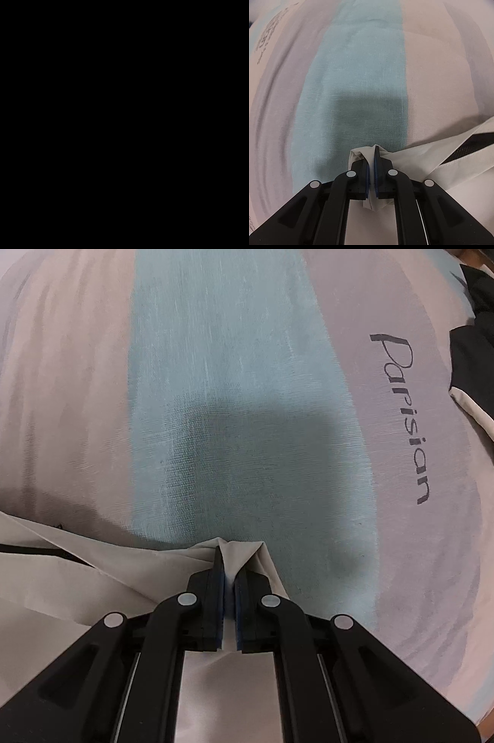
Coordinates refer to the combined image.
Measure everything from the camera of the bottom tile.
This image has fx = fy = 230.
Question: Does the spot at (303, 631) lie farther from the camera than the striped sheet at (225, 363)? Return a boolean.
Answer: false

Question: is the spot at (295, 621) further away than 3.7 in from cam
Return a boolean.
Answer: false

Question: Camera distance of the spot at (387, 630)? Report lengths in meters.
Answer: 0.127 m

